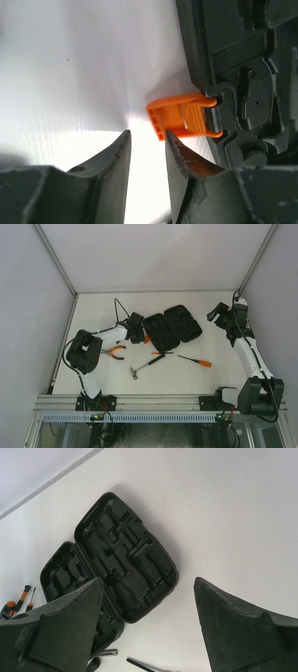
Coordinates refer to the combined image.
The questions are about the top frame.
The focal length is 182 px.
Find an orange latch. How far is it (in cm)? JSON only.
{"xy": [179, 114], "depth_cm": 14.9}
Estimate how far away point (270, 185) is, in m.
0.032
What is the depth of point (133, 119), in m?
0.153
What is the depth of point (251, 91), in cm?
13.7
